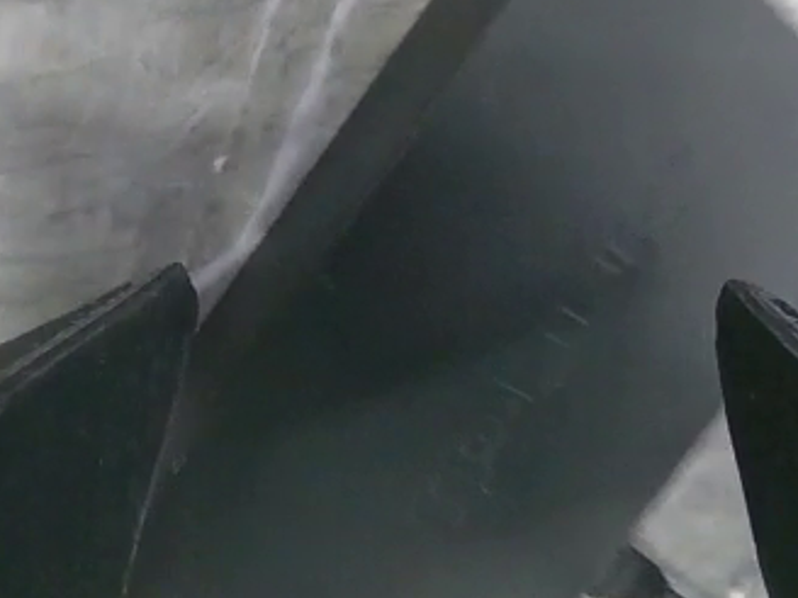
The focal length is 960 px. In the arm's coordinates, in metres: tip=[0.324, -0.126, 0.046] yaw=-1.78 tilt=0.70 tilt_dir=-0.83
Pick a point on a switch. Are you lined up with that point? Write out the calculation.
Switch: at (516, 297)
Spot straight below the gripper: (422, 266)
Error right in the image ≈ 0.018 m
Error up in the image ≈ -0.009 m
Image right, in the arm's axes = (cos(yaw), sin(yaw)) = (cos(-1.78), sin(-1.78)) = (-0.208, -0.978)
Image up, in the arm's axes = (-sin(yaw), cos(yaw)) = (0.978, -0.208)
Move = error right × image right + error up × image up = 0.018 × (-0.208, -0.978) + (-0.009) × (0.978, -0.208) = (-0.013, -0.016) m
New position = tip + move = (0.324, -0.126) + (-0.013, -0.016) = (0.311, -0.142) m
Distance to move = √((-0.013)² + (-0.016)²) = 0.021 m
Lined up (within 0.02 m)? 0.021 ≥ 0.02, so no
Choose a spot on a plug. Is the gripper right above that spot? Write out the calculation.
Plug: at (650, 584)
Spot straight below the gripper: (422, 266)
Error right in the image ≈ 0.062 m
Error up in the image ≈ -0.098 m
Image right, in the arm's axes = (cos(yaw), sin(yaw)) = (cos(-1.78), sin(-1.78)) = (-0.208, -0.978)
Image up, in the arm's axes = (-sin(yaw), cos(yaw)) = (0.978, -0.208)
Move = error right × image right + error up × image up = 0.062 × (-0.208, -0.978) + (-0.098) × (0.978, -0.208) = (-0.109, -0.040) m
New position = tip + move = (0.324, -0.126) + (-0.109, -0.040) = (0.215, -0.166) m
Distance to move = √((-0.109)² + (-0.040)²) = 0.116 m
Lined up (within 0.02 m)? 0.116 ≥ 0.02, so no
